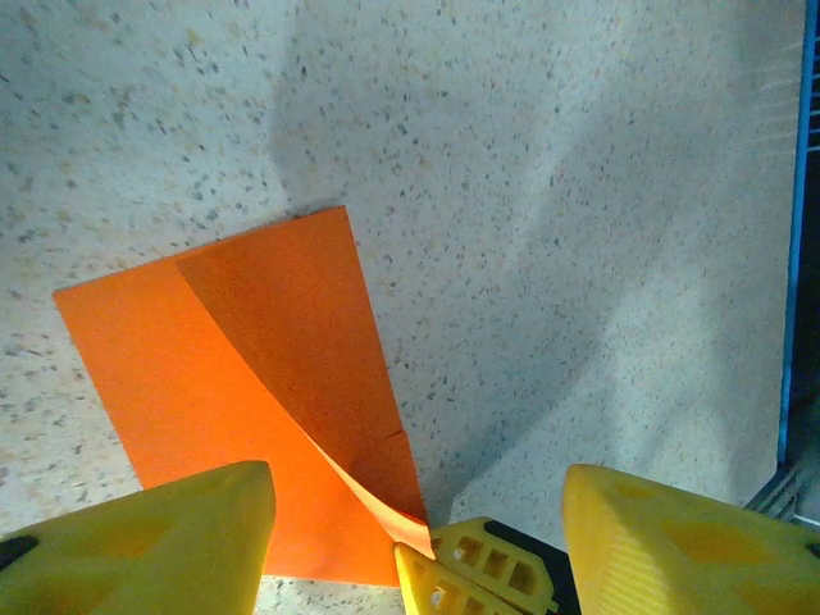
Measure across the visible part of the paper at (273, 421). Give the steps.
Real size ≈ 9.7 cm
Opposite edges: (130, 462), (391, 389)
Apparent size = sqrt((391 - 130)^2 + (462 - 389)^2) = 271 px
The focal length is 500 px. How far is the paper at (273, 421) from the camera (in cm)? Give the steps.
Depth = focal length * real size / apparent size = 500 * 9.7 / 271 = 17.9 cm
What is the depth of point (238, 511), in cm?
7.7
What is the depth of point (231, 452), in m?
0.169
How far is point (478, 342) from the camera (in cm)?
23.8
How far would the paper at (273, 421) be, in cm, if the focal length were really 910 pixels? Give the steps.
Depth = focal length * real size / apparent size = 910 * 9.7 / 271 = 32.6 cm
